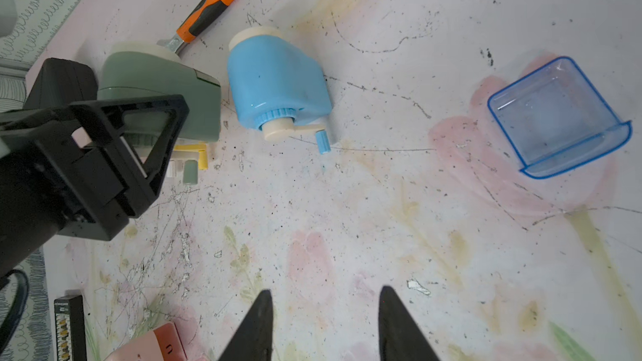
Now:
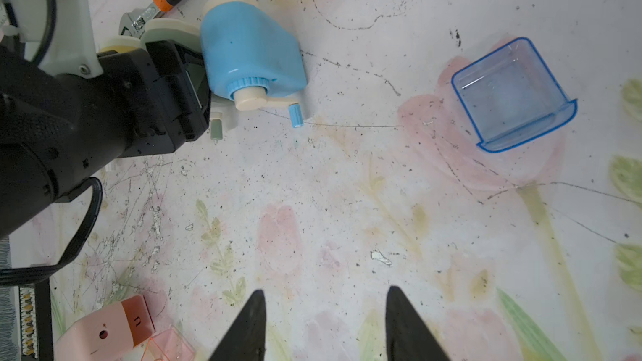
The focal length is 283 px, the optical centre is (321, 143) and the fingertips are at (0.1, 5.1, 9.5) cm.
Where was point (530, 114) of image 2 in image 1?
[575, 134]
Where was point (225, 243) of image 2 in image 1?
[254, 270]
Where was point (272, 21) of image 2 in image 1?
[296, 49]
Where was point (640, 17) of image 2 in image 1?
out of view
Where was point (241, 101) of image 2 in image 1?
[269, 132]
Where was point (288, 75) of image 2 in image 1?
[314, 102]
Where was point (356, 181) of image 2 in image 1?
[388, 207]
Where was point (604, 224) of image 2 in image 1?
out of view
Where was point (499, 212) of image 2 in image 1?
[547, 239]
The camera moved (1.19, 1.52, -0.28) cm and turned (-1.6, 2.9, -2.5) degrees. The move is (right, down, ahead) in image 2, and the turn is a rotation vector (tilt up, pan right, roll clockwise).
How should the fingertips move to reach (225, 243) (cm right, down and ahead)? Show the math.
Match in image 1: (254, 270)
Lens distortion: small, but non-square pixels can throw off triangulation
Depth ≈ 31.6 cm
Right of the camera ≈ -10.7 cm
Down from the camera ≈ 10.4 cm
Offset = (right, down, depth) − fingertips = (-10.7, 10.4, 31.6) − (0.1, 5.1, 9.5) = (-10.8, 5.3, 22.1) cm
Would closing now pinch that exact spot? no
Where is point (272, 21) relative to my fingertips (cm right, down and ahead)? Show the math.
Match in image 1: (296, 49)
Lens distortion: small
Corrected for the turn = (296, 49) rotated by (1.6, -2.9, 2.5) degrees = (286, 38)
Shift in y = 38 − 21 = 17 px
Pixels from centre = 38 − 143 = -105 px
Depth = (focal length × move down − pixels from centre × move ahead) / shift = (283 × 1.52 − (-105) × (-0.28)) / 17 = (430.16 − 29.4) / 17 = 400.76 / 17 = 23.6 cm
Right of the camera ≈ -4.1 cm
Down from the camera ≈ -9.5 cm
Offset = (right, down, depth) − fingertips = (-4.1, -9.5, 23.6) − (0.1, 5.1, 9.5) = (-4.2, -14.6, 14.1) cm
Would closing now pinch that exact spot? no
